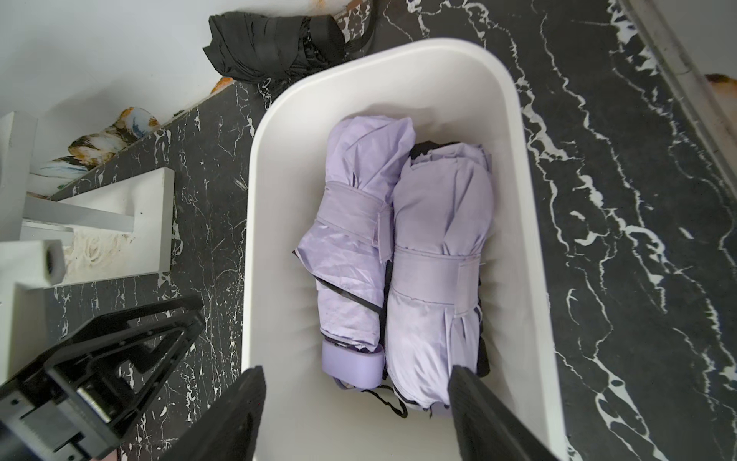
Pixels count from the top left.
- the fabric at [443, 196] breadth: 5.2 centimetres
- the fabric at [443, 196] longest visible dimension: 14.9 centimetres
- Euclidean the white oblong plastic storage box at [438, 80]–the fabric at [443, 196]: 7.4 centimetres
